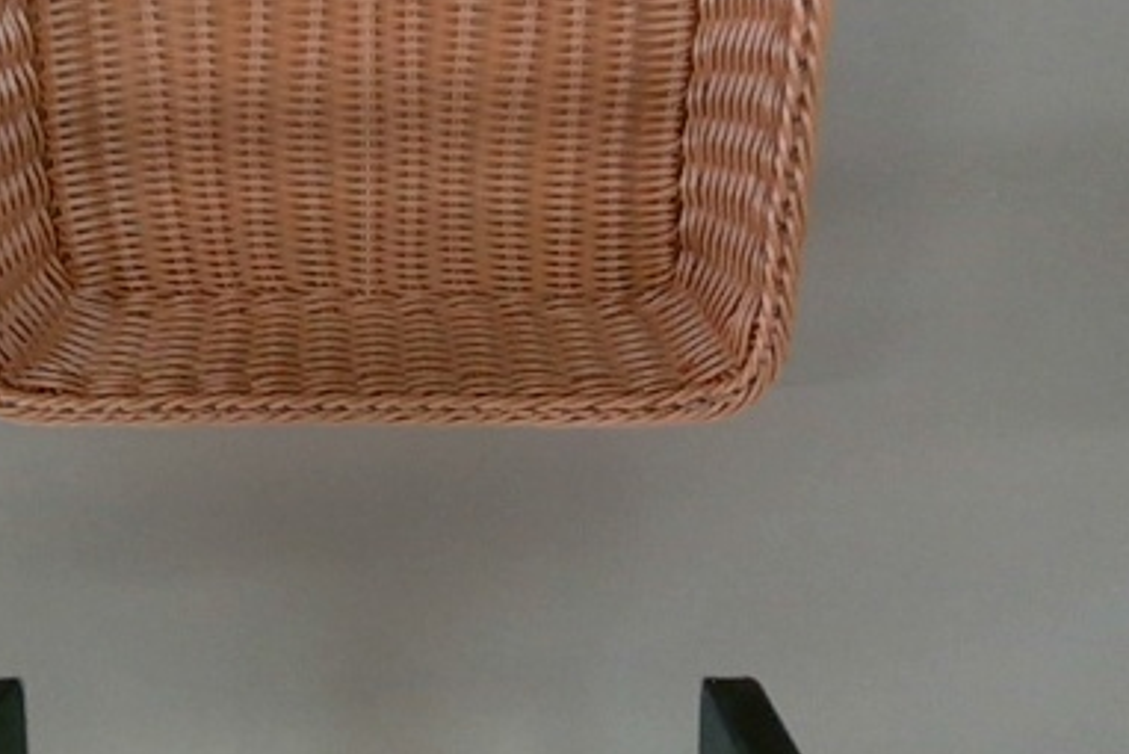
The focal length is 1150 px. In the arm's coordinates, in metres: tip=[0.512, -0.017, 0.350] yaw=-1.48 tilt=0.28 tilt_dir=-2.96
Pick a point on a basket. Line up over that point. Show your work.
Basket: at (356, 99)
Going straight down, the gripper lands at: (388, 121)
Gap right in the picture ≈ -0.013 m
Gap up in the picture ≈ 0.010 m
Picture right, in the arm's axes = (cos(yaw), sin(yaw)) = (cos(-1.48), sin(-1.48)) = (0.091, -0.996)
Picture up, in the arm's axes = (-sin(yaw), cos(yaw)) = (0.996, 0.091)
Move = gap right × picture right + gap up × picture up = -0.013 × (0.091, -0.996) + 0.010 × (0.996, 0.091) = (0.009, 0.014) m
Target = tip + move = (0.512, -0.017) + (0.009, 0.014) = (0.521, -0.003) m
Distance to move = √(0.009² + 0.014²) = 0.017 m
Lined up before moving (within 0.02 m)? 0.017 < 0.02, so yes
